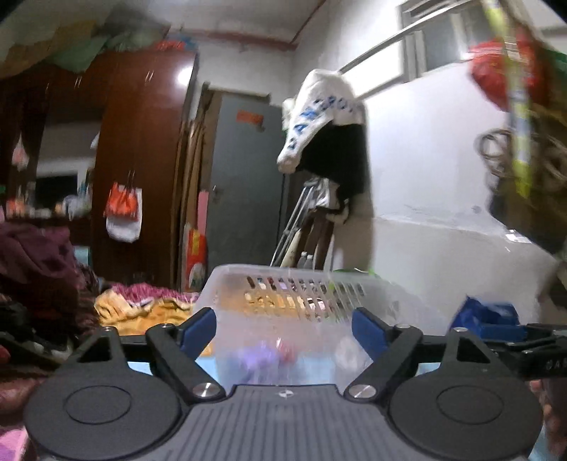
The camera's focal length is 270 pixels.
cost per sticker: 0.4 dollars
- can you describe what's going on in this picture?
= a black two-sided gripper reaches in from the bottom of a cluttered room, with a pale slotted bin in front of it. behind that are dark brown wooden furniture, a tall grey door or panel and a white wall. bags, cloths and other odds and ends are hung or piled around the sides.
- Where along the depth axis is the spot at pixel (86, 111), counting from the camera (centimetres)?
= 170
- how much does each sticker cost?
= 0.4 dollars
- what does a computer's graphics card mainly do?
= it handles the work of drawing images and video for the screen.
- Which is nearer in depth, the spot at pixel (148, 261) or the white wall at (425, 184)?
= white wall at (425, 184)
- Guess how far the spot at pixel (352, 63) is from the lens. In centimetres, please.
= 113
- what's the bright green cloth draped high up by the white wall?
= it's not green, it's white and black
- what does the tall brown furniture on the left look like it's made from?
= it looks like it's made of dark wood.
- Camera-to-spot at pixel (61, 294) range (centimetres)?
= 58
